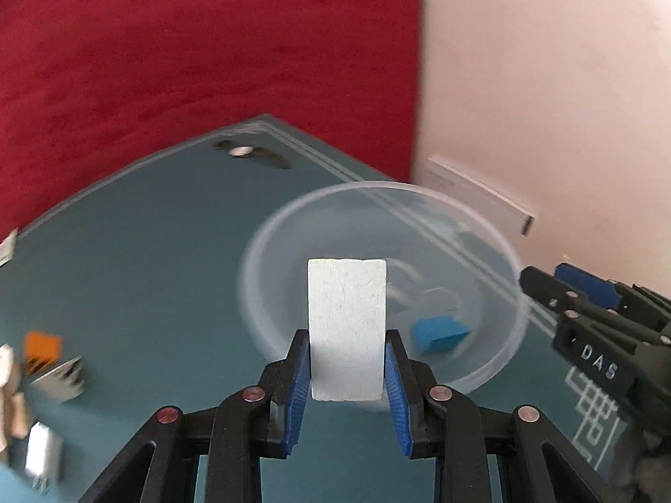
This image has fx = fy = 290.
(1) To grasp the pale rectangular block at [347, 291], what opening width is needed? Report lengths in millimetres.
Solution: Looks like 29 mm.
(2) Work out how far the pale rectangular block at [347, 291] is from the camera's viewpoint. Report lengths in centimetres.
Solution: Its depth is about 10.9 cm.
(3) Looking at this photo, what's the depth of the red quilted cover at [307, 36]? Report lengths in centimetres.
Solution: Looks like 50.7 cm.
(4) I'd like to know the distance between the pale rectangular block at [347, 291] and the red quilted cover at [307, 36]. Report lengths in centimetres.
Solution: It comes to 65.0 cm.
